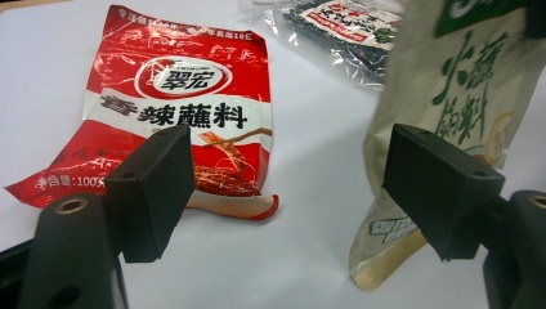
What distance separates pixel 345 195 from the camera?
0.20 m

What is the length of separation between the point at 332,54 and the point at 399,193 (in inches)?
9.16

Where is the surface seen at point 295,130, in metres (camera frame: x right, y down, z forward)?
(0.019, -0.020, 0.233)

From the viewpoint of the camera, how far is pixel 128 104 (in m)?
0.22

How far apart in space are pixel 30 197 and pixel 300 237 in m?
0.15

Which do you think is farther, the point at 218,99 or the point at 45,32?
the point at 45,32

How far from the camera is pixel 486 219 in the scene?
7.3cm

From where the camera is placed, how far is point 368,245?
153 millimetres

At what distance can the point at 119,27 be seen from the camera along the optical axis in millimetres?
262

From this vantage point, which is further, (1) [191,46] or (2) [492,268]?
(1) [191,46]

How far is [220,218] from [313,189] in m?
0.07

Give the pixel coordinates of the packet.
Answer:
(464,90)

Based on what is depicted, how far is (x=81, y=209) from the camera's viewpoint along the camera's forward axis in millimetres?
68

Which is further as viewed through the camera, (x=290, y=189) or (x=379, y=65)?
(x=379, y=65)

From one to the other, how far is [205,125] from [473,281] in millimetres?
205

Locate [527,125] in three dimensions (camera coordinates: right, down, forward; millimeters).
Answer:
(241, -28, 263)

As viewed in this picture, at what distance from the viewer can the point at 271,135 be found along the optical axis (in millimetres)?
221

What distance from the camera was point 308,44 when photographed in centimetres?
31.0
